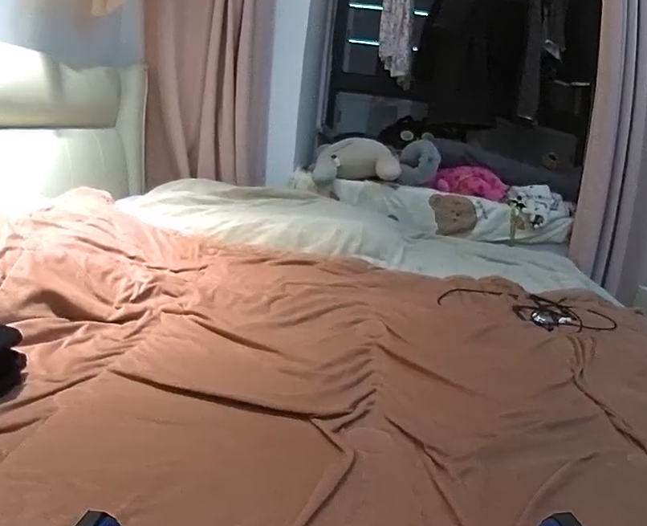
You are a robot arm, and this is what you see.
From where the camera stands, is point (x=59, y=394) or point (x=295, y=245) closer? Point (x=59, y=394)
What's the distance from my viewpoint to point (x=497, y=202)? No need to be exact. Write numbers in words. One hundred ninety centimetres
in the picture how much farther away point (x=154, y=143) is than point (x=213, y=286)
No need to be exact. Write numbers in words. Ninety-one centimetres
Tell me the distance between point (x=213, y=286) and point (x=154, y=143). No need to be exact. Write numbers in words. One hundred fifteen centimetres
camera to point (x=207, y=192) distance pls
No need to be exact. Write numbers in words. One hundred sixty-two centimetres
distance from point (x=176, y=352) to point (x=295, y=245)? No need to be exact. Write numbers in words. Sixty-one centimetres
